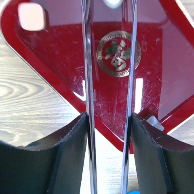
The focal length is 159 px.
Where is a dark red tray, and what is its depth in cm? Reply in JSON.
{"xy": [171, 80], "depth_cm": 19.9}
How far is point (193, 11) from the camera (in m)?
0.17
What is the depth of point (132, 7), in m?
0.17
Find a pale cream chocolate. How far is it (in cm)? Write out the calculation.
Pixel: (31, 16)
Endpoints: (18, 16), (45, 16)
Size in pixels = 45 − 18 = 27 px
True size ≈ 2.8 cm
Distance = focal length × true size ÷ size in pixels = 159 × 2.8 ÷ 27 = 16.5 cm
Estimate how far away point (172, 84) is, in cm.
20.0
